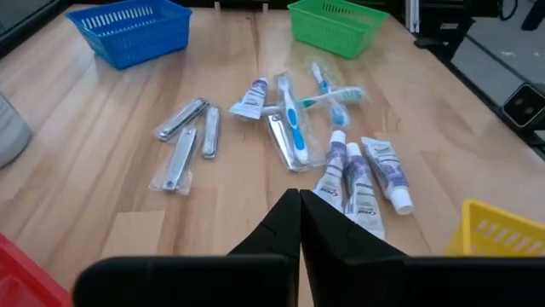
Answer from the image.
- range pixel (352,99) to pixel (260,207) (centimetres): 20
- more distant of pixel (120,25) / pixel (175,194): pixel (120,25)
- depth to pixel (352,99) (centimetres): 36
- camera-to-pixel (260,207) distance (centimetres): 26
- depth order pixel (187,112) vs pixel (160,182) - farther: pixel (187,112)
- depth to pixel (172,90) (centimetres): 38
- distance pixel (172,90) to pixel (187,112) (centimetres): 7
